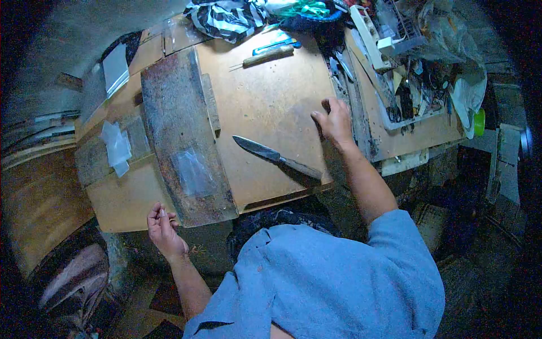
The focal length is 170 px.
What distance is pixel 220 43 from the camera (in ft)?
1.312

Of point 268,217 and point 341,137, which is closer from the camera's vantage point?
point 341,137

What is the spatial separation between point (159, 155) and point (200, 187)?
0.142 m

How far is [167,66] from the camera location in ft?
1.123

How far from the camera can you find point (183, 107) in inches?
14.85

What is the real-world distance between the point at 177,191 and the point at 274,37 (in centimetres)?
51.7

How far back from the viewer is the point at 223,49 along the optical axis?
15.93 inches

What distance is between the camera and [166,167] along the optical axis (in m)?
0.409

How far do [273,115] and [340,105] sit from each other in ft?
0.576

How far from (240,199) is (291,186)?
147 mm

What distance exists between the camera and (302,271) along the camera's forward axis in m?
0.220

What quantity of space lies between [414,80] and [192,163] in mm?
794

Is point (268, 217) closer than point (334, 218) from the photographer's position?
No

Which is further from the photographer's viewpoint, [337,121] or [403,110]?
[403,110]

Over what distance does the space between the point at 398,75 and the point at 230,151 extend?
609 millimetres

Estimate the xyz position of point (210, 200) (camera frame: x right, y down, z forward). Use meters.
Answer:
(-0.145, 0.083, 0.437)

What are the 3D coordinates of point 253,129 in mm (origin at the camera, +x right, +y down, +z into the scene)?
(-33, -105, 449)

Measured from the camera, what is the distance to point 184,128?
38.9cm

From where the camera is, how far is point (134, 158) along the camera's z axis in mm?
416

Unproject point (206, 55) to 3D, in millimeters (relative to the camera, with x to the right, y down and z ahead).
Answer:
(-174, -334, 410)

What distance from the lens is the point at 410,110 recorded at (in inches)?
16.52
